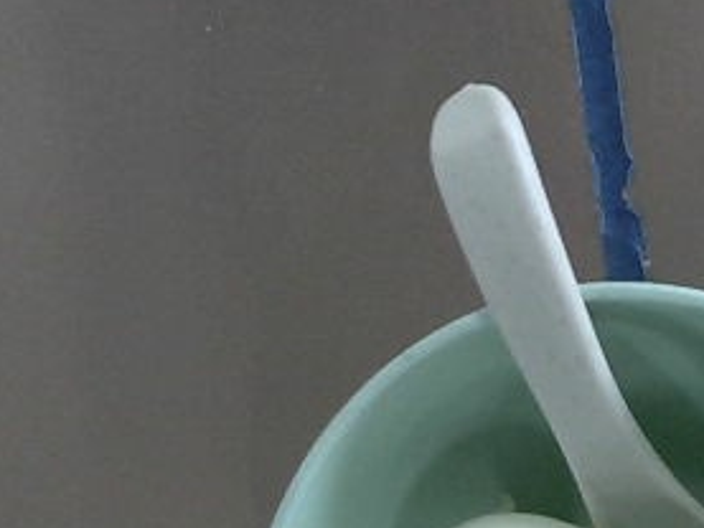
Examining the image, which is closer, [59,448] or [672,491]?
[672,491]

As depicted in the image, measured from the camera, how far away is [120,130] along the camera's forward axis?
319 millimetres

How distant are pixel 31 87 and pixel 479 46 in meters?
0.128

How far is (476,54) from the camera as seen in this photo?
0.279 metres

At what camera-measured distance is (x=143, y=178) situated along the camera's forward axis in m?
0.314

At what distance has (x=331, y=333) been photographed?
28.8 cm

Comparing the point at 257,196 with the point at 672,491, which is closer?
the point at 672,491

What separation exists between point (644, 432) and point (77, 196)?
0.536 feet

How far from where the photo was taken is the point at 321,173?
293mm

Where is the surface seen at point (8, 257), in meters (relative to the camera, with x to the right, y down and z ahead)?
(-0.090, -0.002, 0.329)

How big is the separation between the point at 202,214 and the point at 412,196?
5.7cm

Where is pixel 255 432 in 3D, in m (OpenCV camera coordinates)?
(-0.023, 0.041, 0.294)

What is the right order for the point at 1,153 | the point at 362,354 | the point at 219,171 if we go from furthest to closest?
1. the point at 1,153
2. the point at 219,171
3. the point at 362,354

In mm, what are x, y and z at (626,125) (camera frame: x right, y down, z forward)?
(62, -32, 262)

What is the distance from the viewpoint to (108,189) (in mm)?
318

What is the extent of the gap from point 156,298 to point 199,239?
19 mm

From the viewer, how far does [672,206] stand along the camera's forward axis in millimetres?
256

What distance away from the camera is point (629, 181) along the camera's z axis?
261 mm

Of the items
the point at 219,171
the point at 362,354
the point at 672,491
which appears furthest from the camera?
the point at 219,171

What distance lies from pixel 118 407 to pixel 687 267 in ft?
0.486

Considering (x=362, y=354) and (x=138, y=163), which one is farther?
(x=138, y=163)

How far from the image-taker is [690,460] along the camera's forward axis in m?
0.242

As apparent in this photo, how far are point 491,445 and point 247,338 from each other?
0.075 meters
